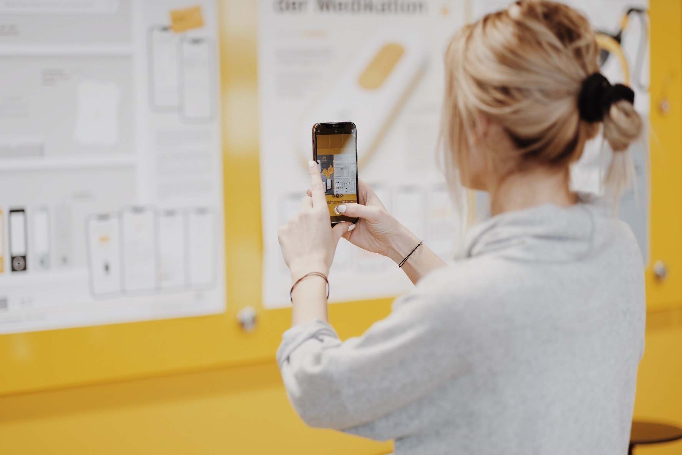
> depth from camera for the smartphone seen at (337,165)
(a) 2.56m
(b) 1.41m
b
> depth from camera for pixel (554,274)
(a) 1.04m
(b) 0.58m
a
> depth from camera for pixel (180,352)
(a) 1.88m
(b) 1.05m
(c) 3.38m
a
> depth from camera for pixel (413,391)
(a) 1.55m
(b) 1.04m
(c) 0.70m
b
